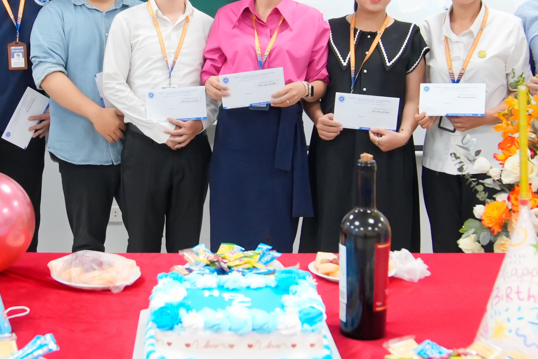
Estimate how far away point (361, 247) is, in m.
1.450
